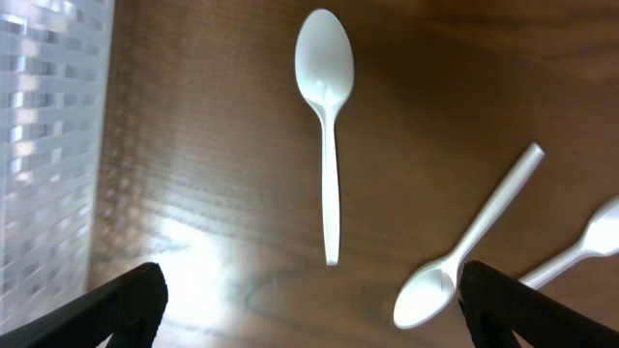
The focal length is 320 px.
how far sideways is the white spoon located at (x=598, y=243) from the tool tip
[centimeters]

23.3cm to the right, more or less.

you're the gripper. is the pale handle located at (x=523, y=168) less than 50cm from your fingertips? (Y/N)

Y

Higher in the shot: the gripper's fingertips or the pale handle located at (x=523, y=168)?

The pale handle located at (x=523, y=168) is higher in the shot.

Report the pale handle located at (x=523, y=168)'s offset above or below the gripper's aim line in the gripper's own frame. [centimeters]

Move 2.2cm down.

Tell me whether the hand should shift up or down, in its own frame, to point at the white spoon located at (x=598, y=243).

It's down in the gripper's frame.

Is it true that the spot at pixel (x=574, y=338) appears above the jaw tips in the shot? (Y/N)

N.

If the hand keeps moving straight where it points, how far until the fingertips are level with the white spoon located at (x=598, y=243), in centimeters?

Still 13.3cm.

